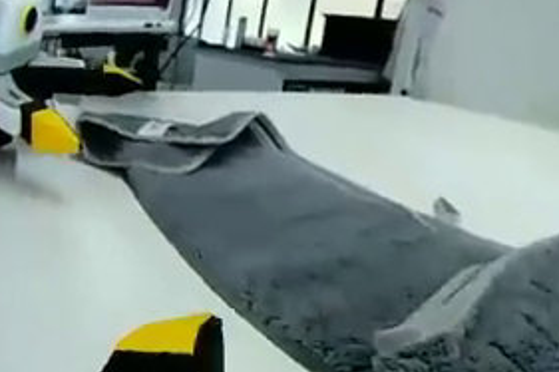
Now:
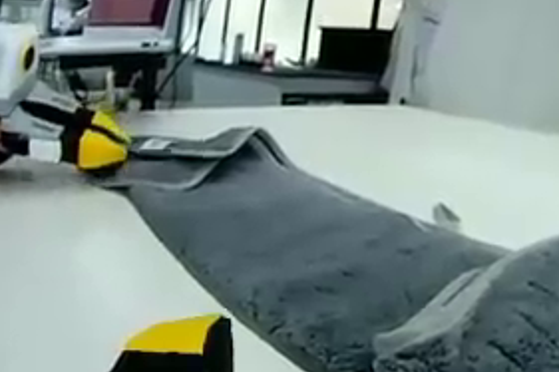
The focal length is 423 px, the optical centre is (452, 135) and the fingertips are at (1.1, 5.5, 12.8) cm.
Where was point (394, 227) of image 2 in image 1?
[393, 219]
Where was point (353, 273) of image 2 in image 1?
[349, 262]
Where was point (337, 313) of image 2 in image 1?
[333, 304]
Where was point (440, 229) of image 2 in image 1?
[440, 223]
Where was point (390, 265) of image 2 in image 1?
[388, 256]
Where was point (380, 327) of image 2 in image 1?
[381, 323]
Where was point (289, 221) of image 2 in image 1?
[287, 208]
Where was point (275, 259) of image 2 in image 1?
[271, 246]
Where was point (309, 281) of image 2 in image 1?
[305, 269]
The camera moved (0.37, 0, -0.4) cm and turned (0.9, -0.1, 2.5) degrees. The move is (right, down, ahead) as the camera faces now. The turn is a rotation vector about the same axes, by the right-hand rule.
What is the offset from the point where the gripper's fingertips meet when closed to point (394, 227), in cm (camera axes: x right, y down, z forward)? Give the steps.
Same point in image 1: (393, 219)
Lens distortion: small
With the camera's turn undone = (393, 219) rotated by (-0.9, 0.1, -2.5) degrees = (397, 228)
Disparity in x = 397 − 394 = 3 px, too small to triangulate
Depth ≈ 29.9 cm
Right of the camera ≈ -4.1 cm
Down from the camera ≈ 6.7 cm
Offset = (right, down, depth) − fingertips = (-4.1, 6.7, 29.9) − (1.1, 5.5, 12.8) = (-5.2, 1.2, 17.1) cm
Between the fingers? no
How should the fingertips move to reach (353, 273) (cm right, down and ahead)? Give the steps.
Same point in image 1: (349, 262)
Lens distortion: small
With the camera's turn undone = (349, 262) rotated by (-0.9, 0.1, -2.5) degrees = (355, 274)
Disparity in x = 355 − 353 = 2 px, too small to triangulate
Depth ≈ 22.3 cm
Right of the camera ≈ -5.5 cm
Down from the camera ≈ 7.7 cm
Offset = (right, down, depth) − fingertips = (-5.5, 7.7, 22.3) − (1.1, 5.5, 12.8) = (-6.6, 2.2, 9.5) cm
Between the fingers? no
